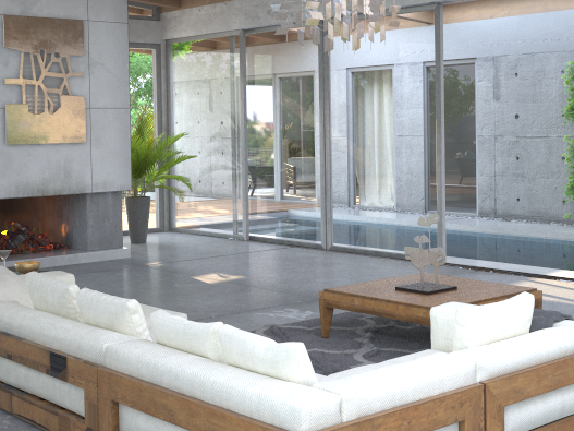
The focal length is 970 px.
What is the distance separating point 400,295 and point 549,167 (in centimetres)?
820

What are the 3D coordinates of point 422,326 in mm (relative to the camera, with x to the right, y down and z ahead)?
(976, 799, 6996)

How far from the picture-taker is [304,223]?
38.9 feet

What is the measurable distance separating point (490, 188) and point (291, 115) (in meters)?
4.29

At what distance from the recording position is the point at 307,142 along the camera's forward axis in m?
11.7

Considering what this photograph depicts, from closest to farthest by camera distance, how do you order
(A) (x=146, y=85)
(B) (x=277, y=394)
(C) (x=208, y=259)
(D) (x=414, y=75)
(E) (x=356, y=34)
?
1. (B) (x=277, y=394)
2. (E) (x=356, y=34)
3. (D) (x=414, y=75)
4. (C) (x=208, y=259)
5. (A) (x=146, y=85)

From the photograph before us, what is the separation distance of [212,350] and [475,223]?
10.5 m

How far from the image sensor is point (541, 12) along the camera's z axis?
13.9 m

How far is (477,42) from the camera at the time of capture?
14.7 meters

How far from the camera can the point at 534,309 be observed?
15.7 ft

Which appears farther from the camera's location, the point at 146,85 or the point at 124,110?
the point at 146,85

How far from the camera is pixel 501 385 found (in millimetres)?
4008

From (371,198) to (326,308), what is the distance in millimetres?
4365

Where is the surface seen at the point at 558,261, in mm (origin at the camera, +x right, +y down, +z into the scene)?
(2997, 506, 10604)

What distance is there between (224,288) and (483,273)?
2.56m

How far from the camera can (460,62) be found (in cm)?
1506

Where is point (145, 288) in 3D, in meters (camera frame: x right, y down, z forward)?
(-1.30, 0.67, 9.05)

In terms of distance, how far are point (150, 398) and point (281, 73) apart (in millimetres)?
8347

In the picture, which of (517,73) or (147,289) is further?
(517,73)

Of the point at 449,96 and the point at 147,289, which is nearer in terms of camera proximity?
the point at 147,289

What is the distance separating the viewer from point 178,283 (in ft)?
30.6

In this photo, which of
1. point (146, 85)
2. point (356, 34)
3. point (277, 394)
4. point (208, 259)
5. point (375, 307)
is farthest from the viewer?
point (146, 85)

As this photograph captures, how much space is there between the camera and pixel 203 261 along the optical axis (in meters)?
10.8
